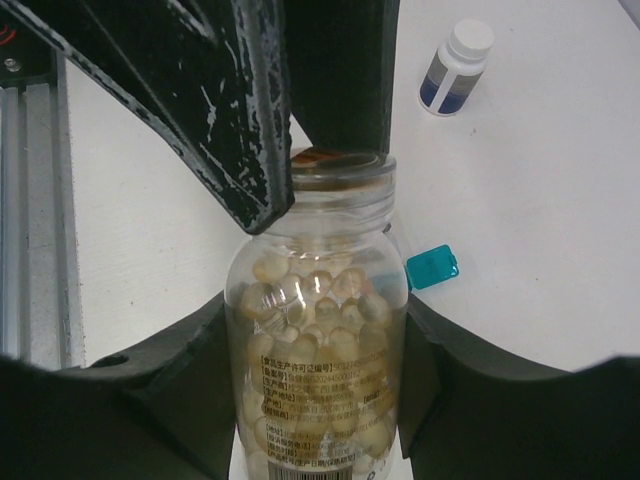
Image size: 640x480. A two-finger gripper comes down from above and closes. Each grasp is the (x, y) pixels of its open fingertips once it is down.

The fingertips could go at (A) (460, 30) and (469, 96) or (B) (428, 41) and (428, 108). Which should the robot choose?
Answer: A

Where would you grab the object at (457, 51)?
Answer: [[426, 47], [492, 77]]

